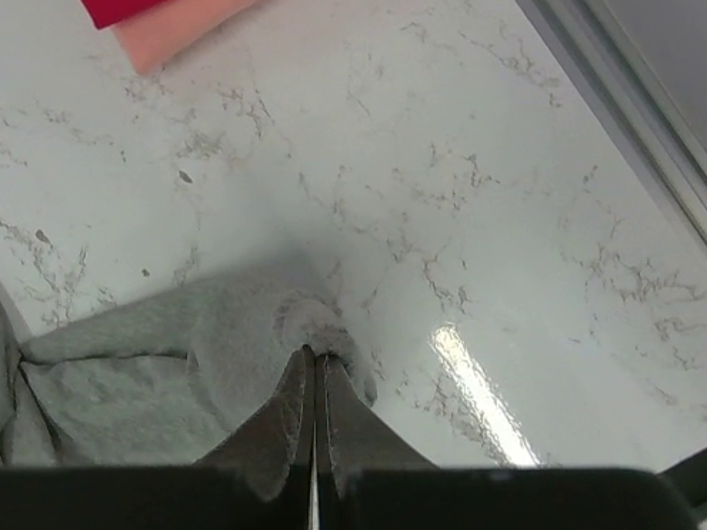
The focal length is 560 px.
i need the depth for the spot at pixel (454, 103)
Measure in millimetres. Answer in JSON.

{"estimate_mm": 416}

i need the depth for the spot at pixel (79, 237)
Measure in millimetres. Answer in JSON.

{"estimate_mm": 433}

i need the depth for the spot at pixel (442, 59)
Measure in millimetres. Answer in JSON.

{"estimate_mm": 419}

